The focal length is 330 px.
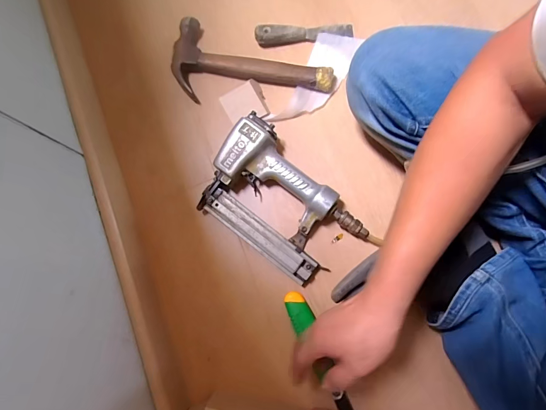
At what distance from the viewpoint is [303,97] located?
1.946 ft

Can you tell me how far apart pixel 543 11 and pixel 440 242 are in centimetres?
20.8

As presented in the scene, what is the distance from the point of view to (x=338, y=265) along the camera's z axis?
52.6 centimetres

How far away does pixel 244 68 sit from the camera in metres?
0.595

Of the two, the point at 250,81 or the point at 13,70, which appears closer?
the point at 250,81

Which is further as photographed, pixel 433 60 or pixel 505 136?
pixel 433 60

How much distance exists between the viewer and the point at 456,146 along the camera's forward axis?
31.2 cm

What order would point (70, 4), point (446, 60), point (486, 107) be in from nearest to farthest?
point (486, 107), point (446, 60), point (70, 4)

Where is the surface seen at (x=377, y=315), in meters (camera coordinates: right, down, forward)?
(0.109, 0.115, 0.345)

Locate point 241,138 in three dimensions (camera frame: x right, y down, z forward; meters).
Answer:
(-0.048, -0.103, 0.514)

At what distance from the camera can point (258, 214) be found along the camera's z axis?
0.559 metres

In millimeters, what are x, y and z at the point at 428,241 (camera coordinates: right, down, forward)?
(158, 37, 332)

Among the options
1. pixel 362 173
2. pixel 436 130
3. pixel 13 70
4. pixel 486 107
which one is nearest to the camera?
pixel 486 107

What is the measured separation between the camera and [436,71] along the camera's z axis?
398 millimetres

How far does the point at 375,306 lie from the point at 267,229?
220mm

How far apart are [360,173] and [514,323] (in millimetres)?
299

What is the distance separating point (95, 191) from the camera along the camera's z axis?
501 mm

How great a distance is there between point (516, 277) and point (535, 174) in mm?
134

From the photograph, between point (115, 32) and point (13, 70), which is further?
point (13, 70)

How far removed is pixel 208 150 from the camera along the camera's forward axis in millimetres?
582

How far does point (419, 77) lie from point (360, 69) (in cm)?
7.7

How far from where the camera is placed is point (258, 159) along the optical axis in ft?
1.707

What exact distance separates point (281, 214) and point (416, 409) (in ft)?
1.155
